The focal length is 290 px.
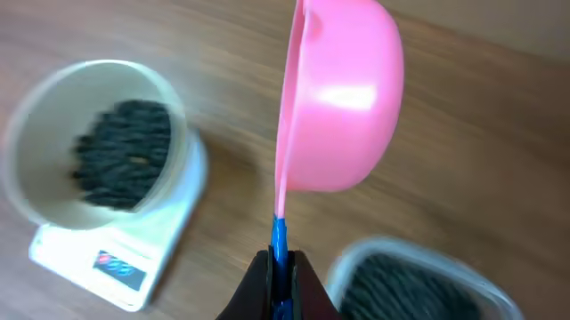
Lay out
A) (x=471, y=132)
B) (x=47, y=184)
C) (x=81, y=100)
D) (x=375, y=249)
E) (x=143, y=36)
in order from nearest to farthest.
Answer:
(x=375, y=249) → (x=47, y=184) → (x=81, y=100) → (x=471, y=132) → (x=143, y=36)

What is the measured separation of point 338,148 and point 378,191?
28.0 centimetres

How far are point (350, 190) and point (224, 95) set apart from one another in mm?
201

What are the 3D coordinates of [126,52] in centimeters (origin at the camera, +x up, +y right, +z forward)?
(15.1, -22.0, 40.6)

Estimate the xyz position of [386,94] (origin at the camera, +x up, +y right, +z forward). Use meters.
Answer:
(0.017, 0.028, 0.076)

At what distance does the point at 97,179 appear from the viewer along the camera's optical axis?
0.31 m

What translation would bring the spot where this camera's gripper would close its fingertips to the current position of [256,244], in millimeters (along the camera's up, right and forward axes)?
(-63, -30, 239)

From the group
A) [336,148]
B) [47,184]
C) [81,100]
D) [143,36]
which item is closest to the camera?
[336,148]

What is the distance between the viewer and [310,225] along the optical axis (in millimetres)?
335

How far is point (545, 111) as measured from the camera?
0.35 metres

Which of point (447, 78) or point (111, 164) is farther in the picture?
point (447, 78)

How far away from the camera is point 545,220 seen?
0.32m

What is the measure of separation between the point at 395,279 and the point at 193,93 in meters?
0.32

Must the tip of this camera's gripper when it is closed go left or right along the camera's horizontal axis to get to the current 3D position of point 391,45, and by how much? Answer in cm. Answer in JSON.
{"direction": "right", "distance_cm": 3.0}

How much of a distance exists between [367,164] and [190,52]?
1.246ft

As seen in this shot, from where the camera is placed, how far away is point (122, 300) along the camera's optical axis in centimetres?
31.2

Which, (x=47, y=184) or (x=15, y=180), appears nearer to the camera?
(x=15, y=180)

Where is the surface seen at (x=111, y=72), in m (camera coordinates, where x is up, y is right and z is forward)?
(0.090, -0.176, 0.296)

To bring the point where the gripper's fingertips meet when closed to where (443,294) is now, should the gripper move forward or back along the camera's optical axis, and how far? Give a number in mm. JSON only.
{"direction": "forward", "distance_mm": 167}

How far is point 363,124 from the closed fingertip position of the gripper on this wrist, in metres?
0.05

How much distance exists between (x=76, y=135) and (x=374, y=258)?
1.129 ft

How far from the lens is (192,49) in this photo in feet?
1.31

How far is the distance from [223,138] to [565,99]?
1.391ft

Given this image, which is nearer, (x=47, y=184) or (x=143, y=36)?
(x=47, y=184)

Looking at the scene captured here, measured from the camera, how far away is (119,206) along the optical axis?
0.30 metres

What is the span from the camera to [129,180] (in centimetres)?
30.2

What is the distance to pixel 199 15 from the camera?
16.26 inches
